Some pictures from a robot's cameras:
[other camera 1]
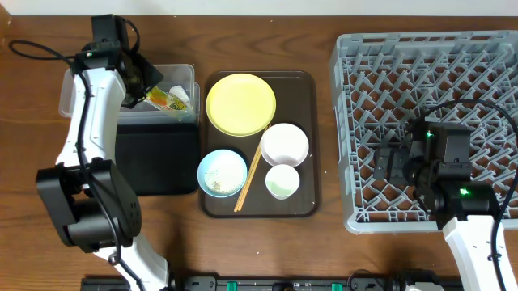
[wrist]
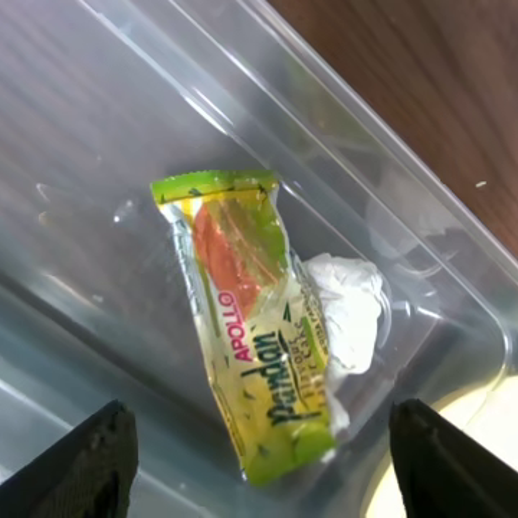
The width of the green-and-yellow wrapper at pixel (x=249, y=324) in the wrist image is 5 centimeters.
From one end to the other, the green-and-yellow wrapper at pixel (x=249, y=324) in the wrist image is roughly 13 centimeters.
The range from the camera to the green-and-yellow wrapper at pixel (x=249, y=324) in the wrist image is 20 centimeters.
